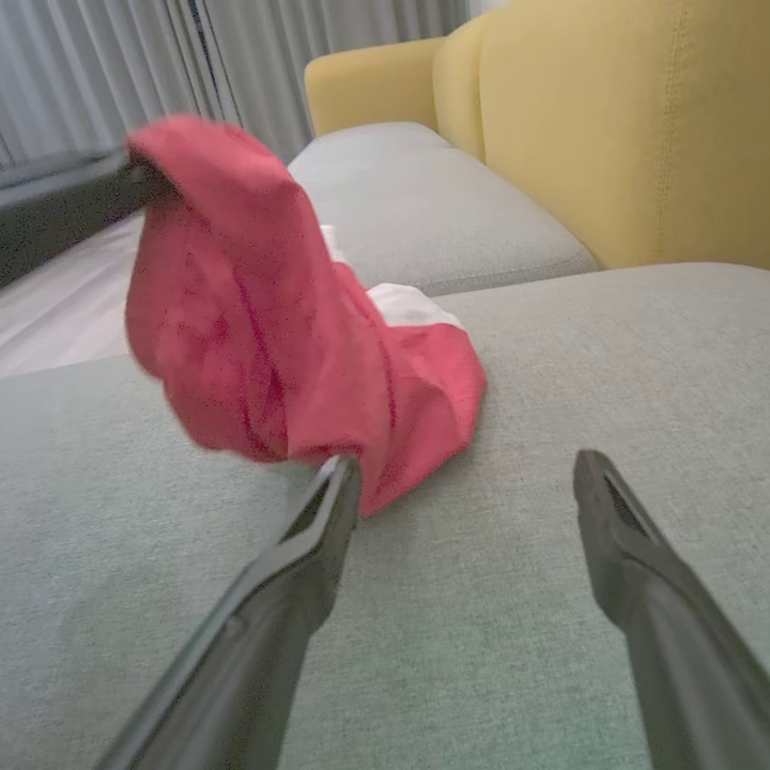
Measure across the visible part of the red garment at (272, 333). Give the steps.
True span ≈ 14.1 cm
Edge pixels: (145, 216), (426, 475)
Span in pixels = √((426 - 145)² + (475 - 216)²) = 382 px
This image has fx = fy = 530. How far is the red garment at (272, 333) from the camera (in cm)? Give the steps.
Depth = focal length × true span / span in pixels = 530 × 14.1 / 382 = 19.6 cm
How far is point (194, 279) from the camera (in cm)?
17.5
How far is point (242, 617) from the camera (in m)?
0.072
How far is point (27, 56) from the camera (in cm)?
284.2
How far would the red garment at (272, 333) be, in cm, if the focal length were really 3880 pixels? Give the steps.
Depth = focal length × true span / span in pixels = 3880 × 14.1 / 382 = 143.2 cm
